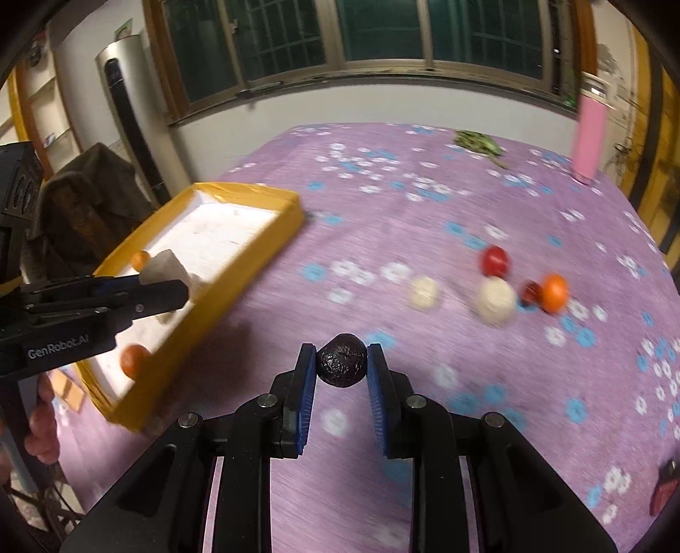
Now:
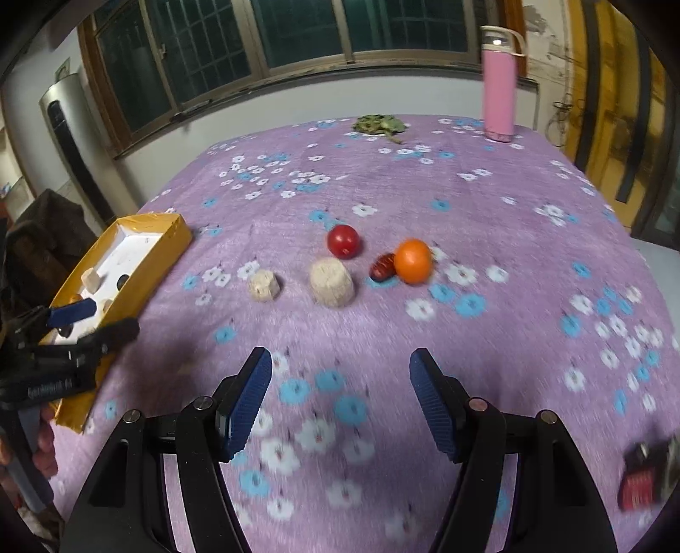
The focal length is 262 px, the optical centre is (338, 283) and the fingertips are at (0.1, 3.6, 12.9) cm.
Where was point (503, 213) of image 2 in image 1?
[599, 258]
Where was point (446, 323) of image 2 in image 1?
[573, 350]
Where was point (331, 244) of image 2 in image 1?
[486, 263]
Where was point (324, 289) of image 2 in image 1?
[499, 308]
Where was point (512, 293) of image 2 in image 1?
[609, 331]
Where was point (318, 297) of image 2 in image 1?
[485, 314]
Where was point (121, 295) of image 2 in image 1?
[225, 276]
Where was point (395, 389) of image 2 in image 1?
[545, 405]
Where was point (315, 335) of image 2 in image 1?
[482, 352]
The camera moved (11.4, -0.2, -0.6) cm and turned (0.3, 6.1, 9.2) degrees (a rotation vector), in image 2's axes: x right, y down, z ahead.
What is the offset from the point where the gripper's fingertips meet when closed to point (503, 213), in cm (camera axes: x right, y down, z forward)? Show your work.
Match in image 1: (599, 258)
Lens distortion: too large to triangulate
Depth by eye ~ 24.5 cm
Right of the camera ~ 18.8 cm
Down from the camera ~ -8.0 cm
From the fingertips = (right, down, depth) - fingertips = (18.8, -8.0, 24.5) - (0.1, 3.6, 12.9) = (18.7, -11.6, 11.6) cm
Would closing now pinch that exact spot? no
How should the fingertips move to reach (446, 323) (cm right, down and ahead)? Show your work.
Match in image 1: (573, 350)
Lens distortion: too large to triangulate
Depth by eye ~ 17.8 cm
Right of the camera ~ 8.0 cm
Down from the camera ~ 2.9 cm
From the fingertips = (right, down, depth) - fingertips = (8.0, 2.9, 17.8) - (0.1, 3.6, 12.9) = (7.9, -0.7, 4.9) cm
Would closing now pinch that exact spot? no
